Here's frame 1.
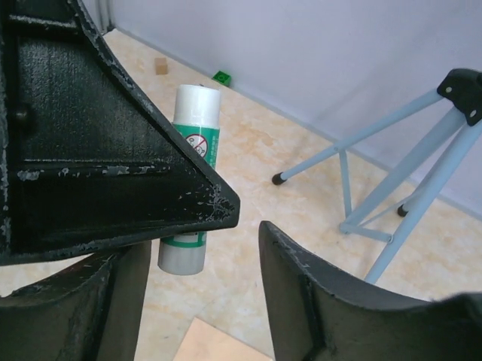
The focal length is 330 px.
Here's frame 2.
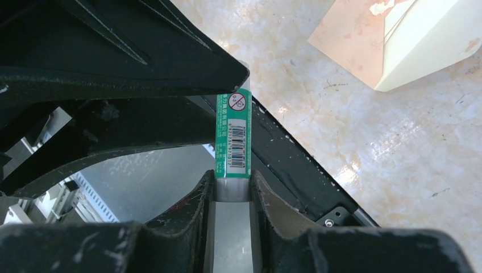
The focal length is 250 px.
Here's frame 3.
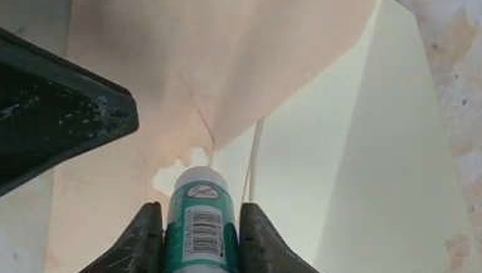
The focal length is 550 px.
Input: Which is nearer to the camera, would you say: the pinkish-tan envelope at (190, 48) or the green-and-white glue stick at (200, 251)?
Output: The green-and-white glue stick is the nearer one.
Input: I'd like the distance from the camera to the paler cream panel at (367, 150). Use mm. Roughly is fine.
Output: It's roughly 214 millimetres from the lens.
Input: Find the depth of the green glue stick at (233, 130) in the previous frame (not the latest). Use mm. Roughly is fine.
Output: It's 127 millimetres away.
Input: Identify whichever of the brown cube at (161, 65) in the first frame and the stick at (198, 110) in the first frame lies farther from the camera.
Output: I'd go with the brown cube.
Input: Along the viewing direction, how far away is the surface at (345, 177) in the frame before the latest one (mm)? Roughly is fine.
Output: Somewhere near 366 millimetres.
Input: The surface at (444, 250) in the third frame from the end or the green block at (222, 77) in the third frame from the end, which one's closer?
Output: The surface at (444, 250) in the third frame from the end is closest.
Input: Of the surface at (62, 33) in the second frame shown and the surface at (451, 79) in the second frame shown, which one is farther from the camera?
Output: The surface at (451, 79) in the second frame shown is further.
